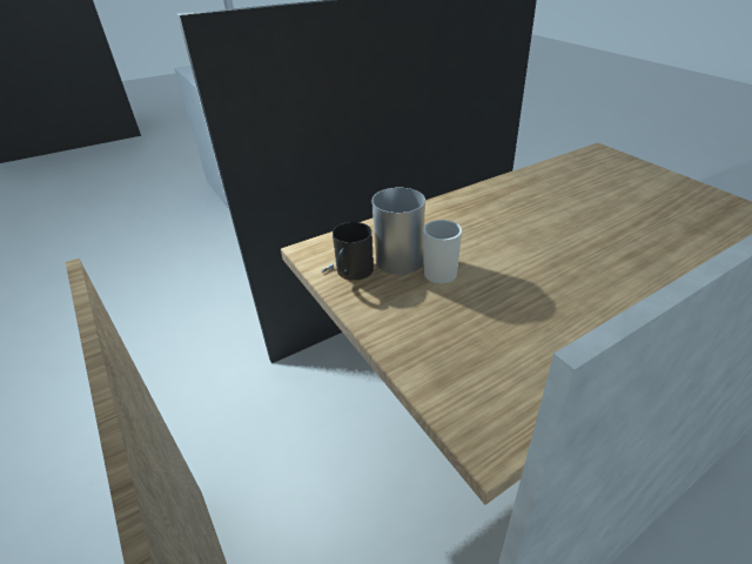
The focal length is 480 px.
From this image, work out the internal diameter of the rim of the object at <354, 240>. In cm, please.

7

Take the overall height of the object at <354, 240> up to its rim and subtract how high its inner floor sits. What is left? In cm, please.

8

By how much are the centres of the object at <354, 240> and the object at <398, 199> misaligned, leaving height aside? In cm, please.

9

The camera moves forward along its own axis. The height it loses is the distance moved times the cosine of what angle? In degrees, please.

52

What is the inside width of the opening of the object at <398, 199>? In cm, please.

9

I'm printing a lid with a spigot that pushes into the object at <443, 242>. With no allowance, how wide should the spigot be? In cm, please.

6

